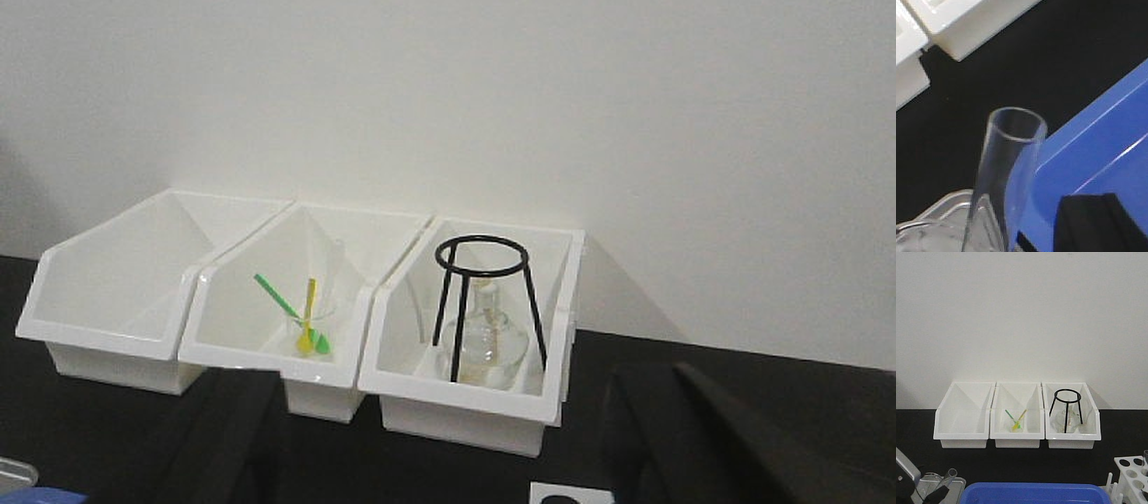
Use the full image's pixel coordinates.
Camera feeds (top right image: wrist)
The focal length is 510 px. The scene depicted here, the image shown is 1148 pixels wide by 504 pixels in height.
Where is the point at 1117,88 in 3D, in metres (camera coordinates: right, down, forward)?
(0.058, -0.023, 0.318)

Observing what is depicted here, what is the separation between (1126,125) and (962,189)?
0.118 meters

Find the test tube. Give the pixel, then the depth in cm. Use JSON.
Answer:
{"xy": [1007, 179], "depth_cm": 16.1}

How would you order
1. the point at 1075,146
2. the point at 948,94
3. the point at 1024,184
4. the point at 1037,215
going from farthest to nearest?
the point at 948,94
the point at 1075,146
the point at 1037,215
the point at 1024,184

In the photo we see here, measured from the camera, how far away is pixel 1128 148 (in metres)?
0.325

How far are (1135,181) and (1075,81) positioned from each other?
0.329ft

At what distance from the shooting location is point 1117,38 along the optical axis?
398 mm

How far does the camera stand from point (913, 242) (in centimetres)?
32.1

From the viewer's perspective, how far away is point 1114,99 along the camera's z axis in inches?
12.37

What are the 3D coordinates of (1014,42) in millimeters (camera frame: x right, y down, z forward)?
(-6, -71, 431)

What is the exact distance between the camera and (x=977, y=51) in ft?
1.440

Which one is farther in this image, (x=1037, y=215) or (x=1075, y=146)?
(x=1075, y=146)

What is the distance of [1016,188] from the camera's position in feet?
0.536

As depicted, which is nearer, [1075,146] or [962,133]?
[1075,146]

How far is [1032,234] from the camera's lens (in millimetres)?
274

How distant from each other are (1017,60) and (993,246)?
25.6 cm

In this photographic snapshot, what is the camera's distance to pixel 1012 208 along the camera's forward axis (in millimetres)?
169
